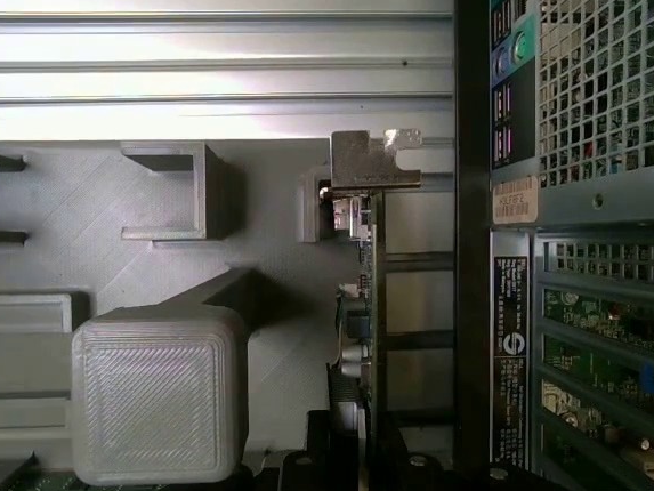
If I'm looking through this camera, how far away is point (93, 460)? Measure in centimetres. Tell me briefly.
About 7.5 cm from the camera.
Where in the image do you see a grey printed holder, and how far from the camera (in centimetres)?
(89, 200), 20.7 cm
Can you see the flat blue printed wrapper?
nope
